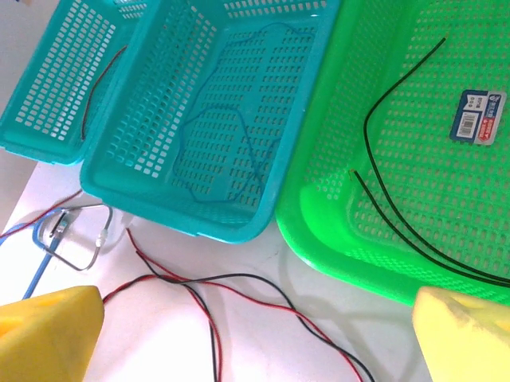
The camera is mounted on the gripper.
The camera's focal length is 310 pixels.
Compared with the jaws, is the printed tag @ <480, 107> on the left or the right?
right
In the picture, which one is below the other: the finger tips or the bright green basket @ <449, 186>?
In the picture, the finger tips are below the bright green basket @ <449, 186>.
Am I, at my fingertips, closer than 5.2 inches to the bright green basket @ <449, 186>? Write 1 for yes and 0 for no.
0
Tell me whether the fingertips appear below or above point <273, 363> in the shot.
In the shot, the fingertips are above point <273, 363>.
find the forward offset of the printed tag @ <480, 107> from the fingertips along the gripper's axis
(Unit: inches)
Roughly 9.0 inches ahead of the tips.
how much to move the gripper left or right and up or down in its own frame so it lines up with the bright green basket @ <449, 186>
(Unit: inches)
It's 7.0 inches right and 2.1 inches down.
